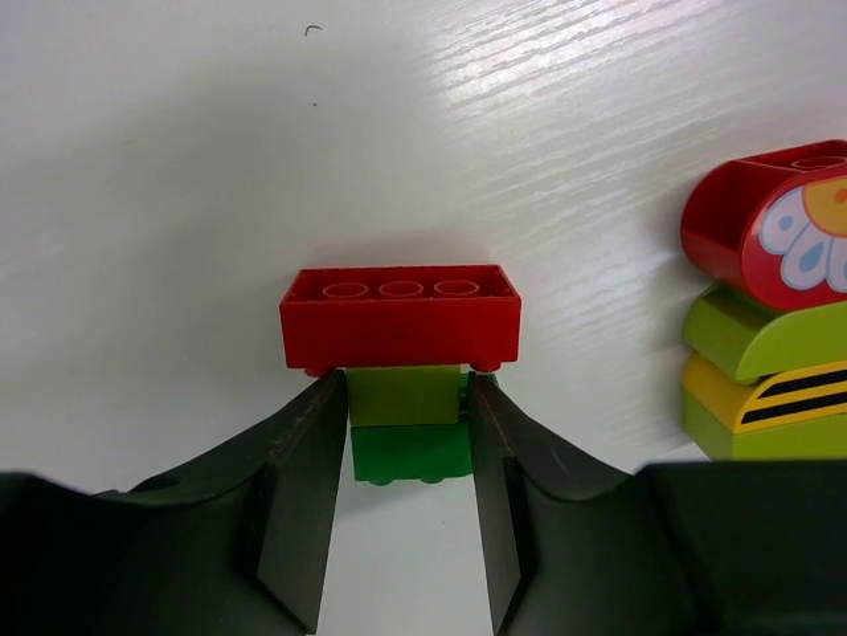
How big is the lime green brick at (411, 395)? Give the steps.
True size ≈ 3.1 cm
Opposite edges: (349, 398), (459, 394)
Size in pixels = √((459 − 349)² + (398 − 394)²) = 110 px
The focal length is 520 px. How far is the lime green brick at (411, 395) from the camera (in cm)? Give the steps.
Depth = focal length × true size ÷ size in pixels = 520 × 3.1 ÷ 110 = 14.7 cm
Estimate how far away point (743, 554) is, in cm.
3.0
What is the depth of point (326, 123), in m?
0.147
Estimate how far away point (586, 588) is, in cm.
5.3
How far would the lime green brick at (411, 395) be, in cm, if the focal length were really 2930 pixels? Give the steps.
Depth = focal length × true size ÷ size in pixels = 2930 × 3.1 ÷ 110 = 82.6 cm
